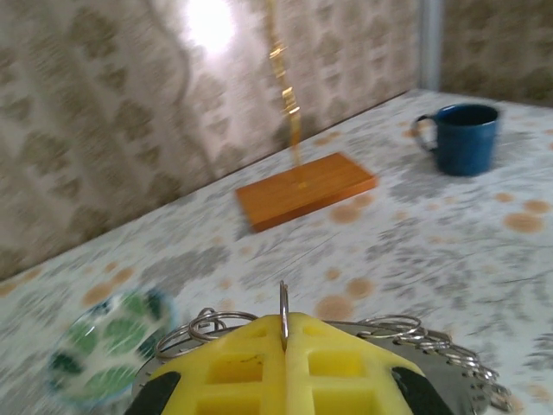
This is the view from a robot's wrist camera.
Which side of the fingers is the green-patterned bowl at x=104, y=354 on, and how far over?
18.7 cm left.
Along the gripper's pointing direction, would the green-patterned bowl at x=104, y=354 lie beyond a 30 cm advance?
No.
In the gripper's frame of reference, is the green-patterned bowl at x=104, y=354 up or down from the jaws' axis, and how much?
22.2 cm down.
